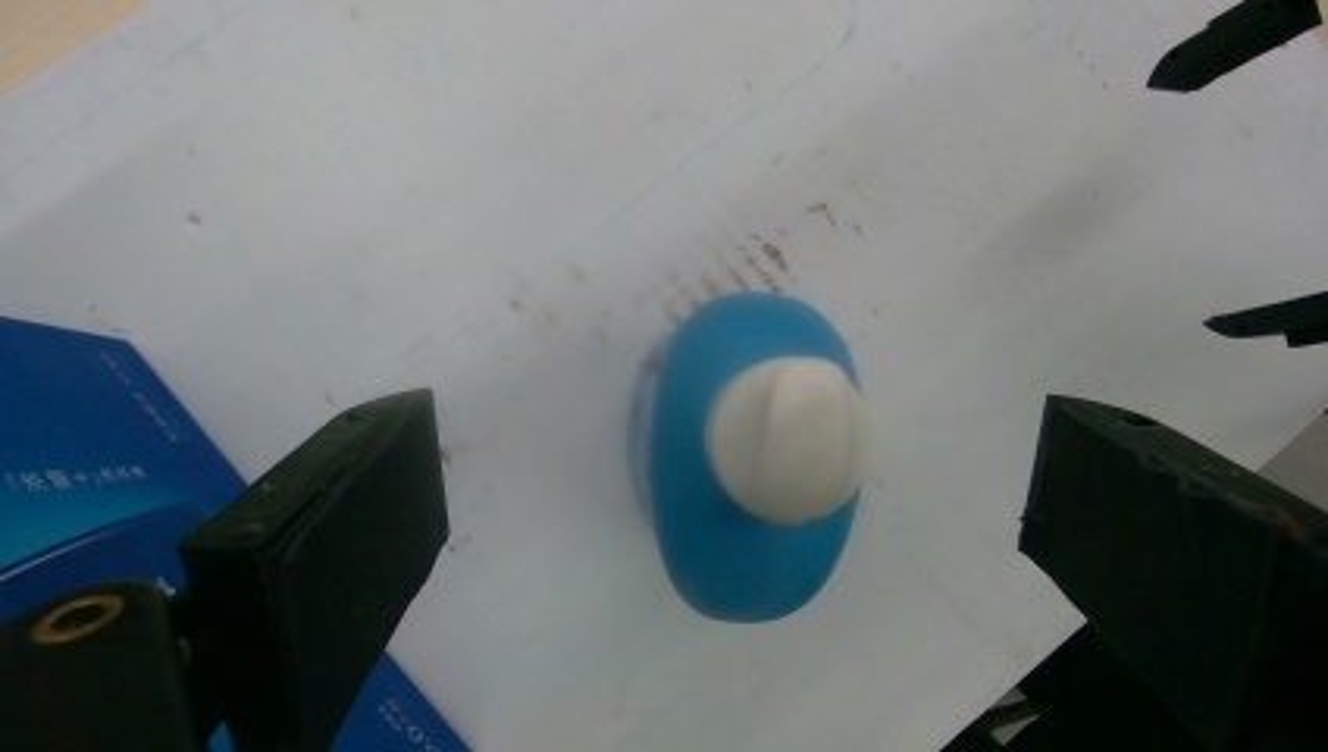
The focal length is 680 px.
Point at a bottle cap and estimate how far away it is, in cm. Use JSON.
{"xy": [787, 437], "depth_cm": 12.4}
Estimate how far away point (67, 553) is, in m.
0.188
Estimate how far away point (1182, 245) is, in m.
0.342
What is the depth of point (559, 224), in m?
0.316
